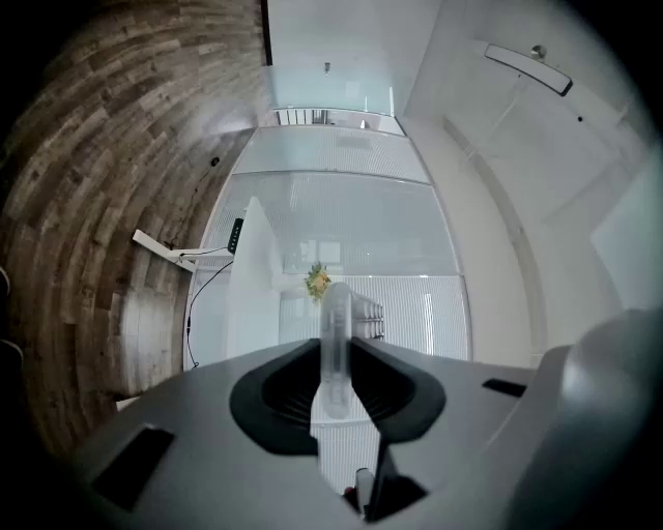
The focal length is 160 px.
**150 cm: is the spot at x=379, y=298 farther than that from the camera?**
No

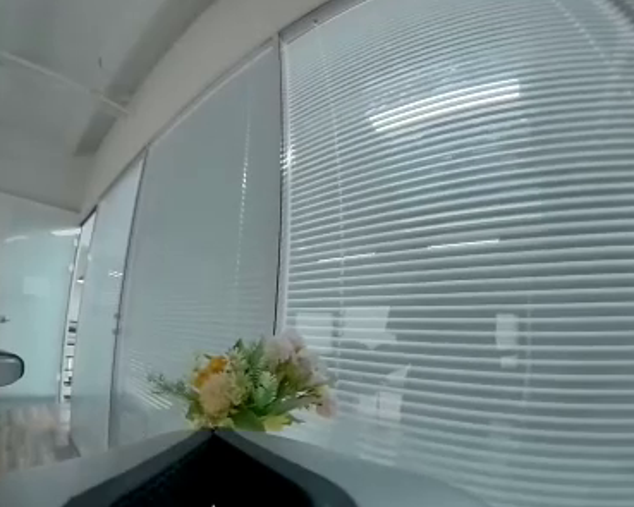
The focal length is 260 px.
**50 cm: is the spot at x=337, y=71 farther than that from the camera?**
Yes

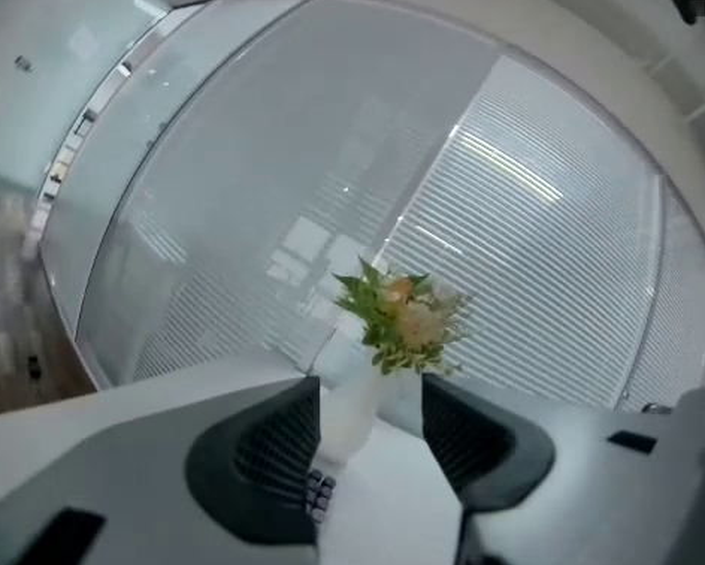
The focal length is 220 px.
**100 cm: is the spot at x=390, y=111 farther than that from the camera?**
No

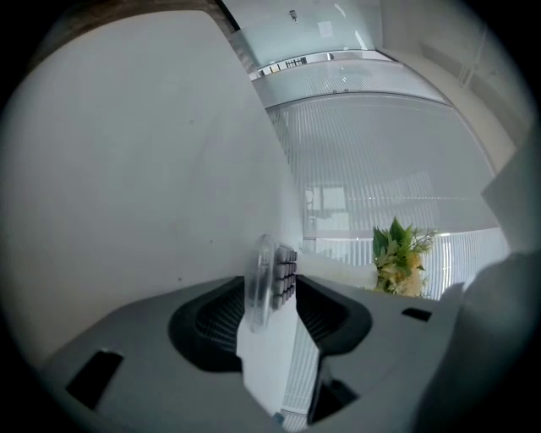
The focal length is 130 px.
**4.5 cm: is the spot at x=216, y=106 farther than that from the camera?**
Yes

